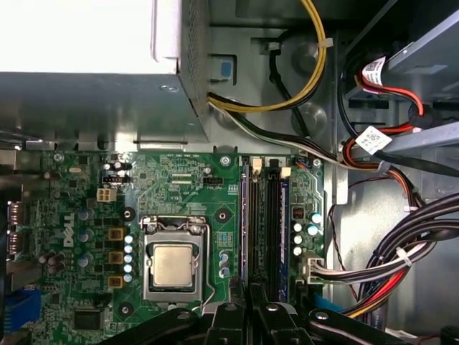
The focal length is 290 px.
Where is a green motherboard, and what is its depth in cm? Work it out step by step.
Pixel: (104, 212)
Endpoints: (26, 247), (323, 247)
Apparent size = 323 - 26 = 297 px
Actual size ~ 23.4 cm
Depth = focal length * actual size / apparent size = 290 * 23.4 / 297 = 22.8 cm
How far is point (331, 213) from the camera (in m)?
0.23
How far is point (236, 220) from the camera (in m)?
0.23
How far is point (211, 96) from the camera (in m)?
0.21
